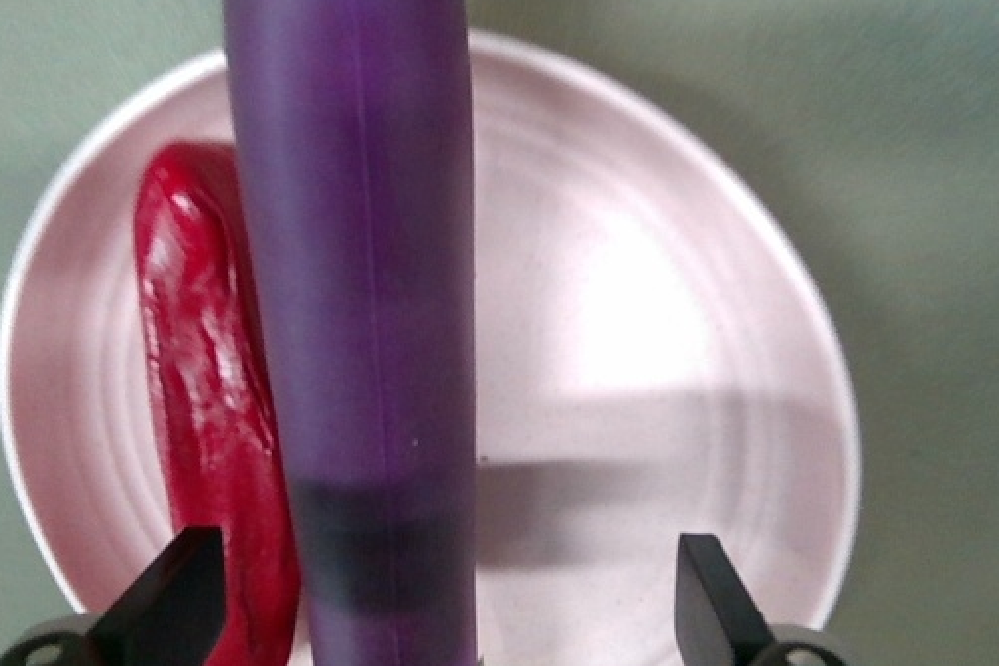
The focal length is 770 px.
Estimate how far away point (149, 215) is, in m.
0.159
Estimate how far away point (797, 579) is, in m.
0.168
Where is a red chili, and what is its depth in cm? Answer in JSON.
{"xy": [215, 419], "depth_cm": 16.4}
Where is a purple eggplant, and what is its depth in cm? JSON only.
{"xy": [357, 302], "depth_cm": 12.3}
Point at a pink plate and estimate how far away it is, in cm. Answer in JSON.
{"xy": [655, 357], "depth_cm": 17.5}
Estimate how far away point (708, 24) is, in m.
0.158
